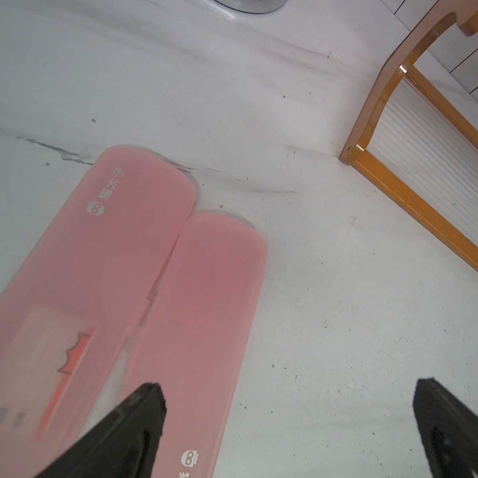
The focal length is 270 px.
1. If you swept your gaze across the photo from one side edge to the other, which edge, right or left, should you start from to reach the label at <25, 390> as late as possible?
Right
2. Would cropping away the right half of the photo leave the pink case at <6, 410> in it?
Yes
